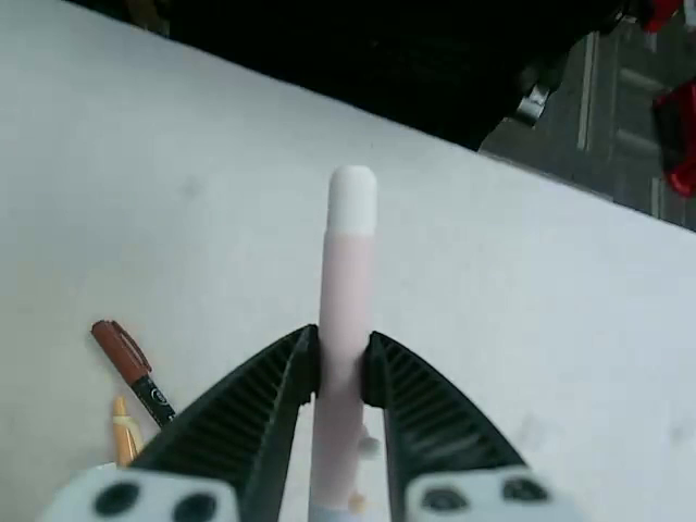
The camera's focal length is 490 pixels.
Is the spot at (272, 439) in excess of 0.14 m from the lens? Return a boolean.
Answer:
false
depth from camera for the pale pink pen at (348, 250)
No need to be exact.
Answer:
0.12 m
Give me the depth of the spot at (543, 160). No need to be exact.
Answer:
1.23 m
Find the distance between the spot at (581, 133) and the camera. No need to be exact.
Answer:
1.29 m
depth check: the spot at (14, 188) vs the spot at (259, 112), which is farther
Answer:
the spot at (259, 112)
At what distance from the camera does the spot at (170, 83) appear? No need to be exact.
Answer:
0.34 m
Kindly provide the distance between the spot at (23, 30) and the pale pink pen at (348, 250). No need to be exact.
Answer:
0.34 m
